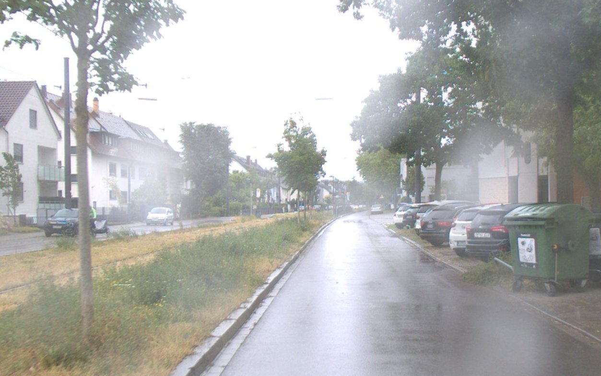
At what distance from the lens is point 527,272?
42.8ft

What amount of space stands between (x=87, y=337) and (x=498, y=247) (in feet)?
43.0

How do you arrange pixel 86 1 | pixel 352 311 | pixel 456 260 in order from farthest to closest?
pixel 456 260
pixel 352 311
pixel 86 1

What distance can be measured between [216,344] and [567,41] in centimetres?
987

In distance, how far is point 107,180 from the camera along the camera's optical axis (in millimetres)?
79367

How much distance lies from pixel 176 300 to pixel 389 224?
1681 inches

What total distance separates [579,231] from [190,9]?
7.68 metres

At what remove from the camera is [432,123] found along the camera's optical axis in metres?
39.4

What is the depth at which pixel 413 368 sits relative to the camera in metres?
7.15

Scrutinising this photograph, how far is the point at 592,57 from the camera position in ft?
51.7

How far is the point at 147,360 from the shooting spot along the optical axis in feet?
23.6

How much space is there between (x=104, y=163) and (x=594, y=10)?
71910mm

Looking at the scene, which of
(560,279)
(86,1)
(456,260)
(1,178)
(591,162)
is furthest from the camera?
(1,178)

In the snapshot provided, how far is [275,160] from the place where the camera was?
4200cm

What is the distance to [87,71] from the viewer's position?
7645 mm

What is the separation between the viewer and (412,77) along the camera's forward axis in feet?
130

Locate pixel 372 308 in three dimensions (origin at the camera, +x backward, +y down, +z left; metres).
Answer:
(-11.43, 1.71, -1.07)

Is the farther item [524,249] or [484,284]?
[484,284]

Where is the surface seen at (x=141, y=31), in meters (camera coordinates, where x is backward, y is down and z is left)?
(-8.10, -1.52, 1.62)

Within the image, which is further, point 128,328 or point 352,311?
point 352,311

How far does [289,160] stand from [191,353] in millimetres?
34992

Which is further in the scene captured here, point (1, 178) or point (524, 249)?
point (1, 178)

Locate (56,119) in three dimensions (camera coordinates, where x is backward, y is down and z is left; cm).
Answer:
(-7574, -623, 2319)
